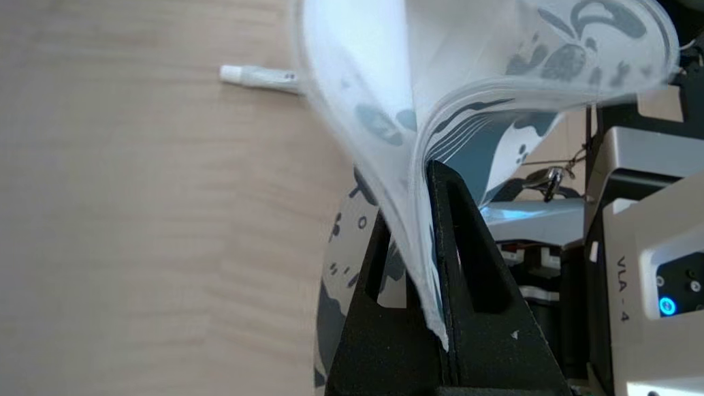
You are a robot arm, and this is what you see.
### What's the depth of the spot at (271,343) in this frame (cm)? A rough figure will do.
Looks like 22 centimeters.

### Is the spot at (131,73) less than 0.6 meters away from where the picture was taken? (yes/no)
yes

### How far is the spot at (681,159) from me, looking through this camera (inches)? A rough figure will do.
It's 18 inches away.

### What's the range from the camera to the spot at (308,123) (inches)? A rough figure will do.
That's 10 inches.

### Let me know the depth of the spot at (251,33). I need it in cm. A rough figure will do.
It's about 28 centimeters away.

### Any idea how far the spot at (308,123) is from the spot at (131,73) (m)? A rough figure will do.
0.11 meters

